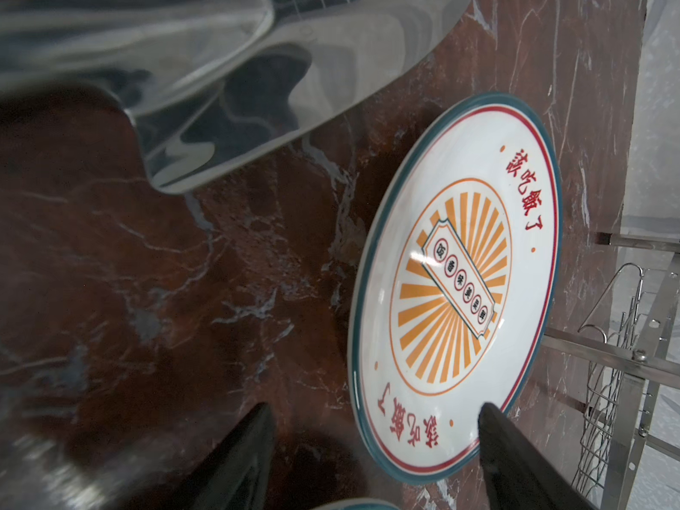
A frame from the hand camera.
1. Where would the dish rack at (630,368) land, top or bottom, once the image is given a quarter-turn clockwise?
Bottom.
2. If I poke the dish rack at (630,368) on its right side, will it slide toward the centre of the photo?
Yes.
